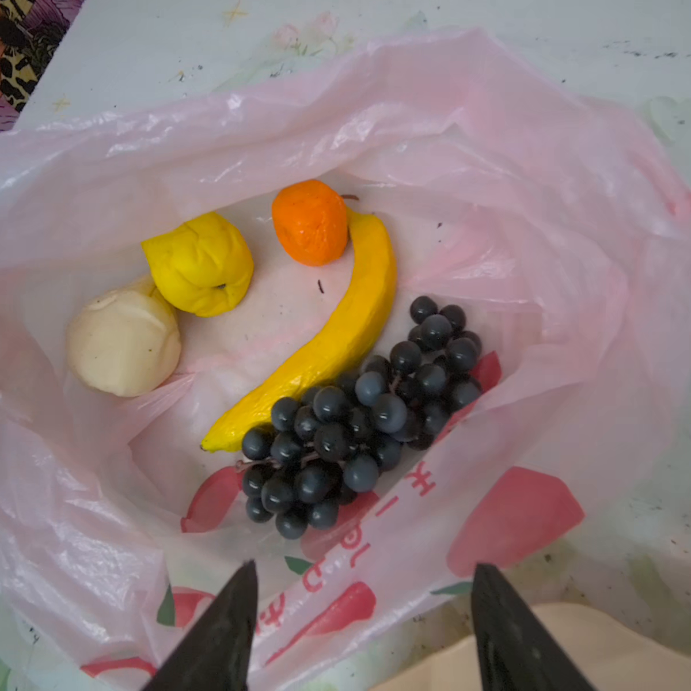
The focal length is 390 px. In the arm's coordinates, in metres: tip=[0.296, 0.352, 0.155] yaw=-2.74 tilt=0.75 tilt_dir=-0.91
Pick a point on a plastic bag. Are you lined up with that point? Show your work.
Plastic bag: at (431, 102)
Where the gripper would land if lowered straight down: (401, 538)
Offset right in the picture ≈ 0.023 m
Offset up in the picture ≈ 0.184 m
Picture right, in the arm's axes = (cos(yaw), sin(yaw)) = (cos(-2.74), sin(-2.74)) = (-0.920, -0.391)
Picture up, in the arm's axes = (-sin(yaw), cos(yaw)) = (0.391, -0.920)
Move = offset right * picture right + offset up * picture up = 0.023 * (-0.920, -0.391) + 0.184 * (0.391, -0.920) = (0.051, -0.178) m
New position = tip + move = (0.296, 0.352) + (0.051, -0.178) = (0.347, 0.174) m
Length of the move = sqrt(0.051^2 + (-0.178)^2) = 0.185 m
Lined up (within 0.02 m)? 0.185 >= 0.02, so no
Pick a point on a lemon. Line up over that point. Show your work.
Lemon: at (201, 260)
Where the gripper would land if lowered straight down: (401, 538)
Offset right in the picture ≈ -0.125 m
Offset up in the picture ≈ 0.146 m
Picture right, in the arm's axes = (cos(yaw), sin(yaw)) = (cos(-2.74), sin(-2.74)) = (-0.920, -0.391)
Picture up, in the arm's axes = (-sin(yaw), cos(yaw)) = (0.391, -0.920)
Move = offset right * picture right + offset up * picture up = -0.125 * (-0.920, -0.391) + 0.146 * (0.391, -0.920) = (0.172, -0.085) m
New position = tip + move = (0.296, 0.352) + (0.172, -0.085) = (0.468, 0.267) m
Length of the move = sqrt(0.172^2 + (-0.085)^2) = 0.192 m
Already lined up (within 0.02 m)? 0.192 >= 0.02, so no
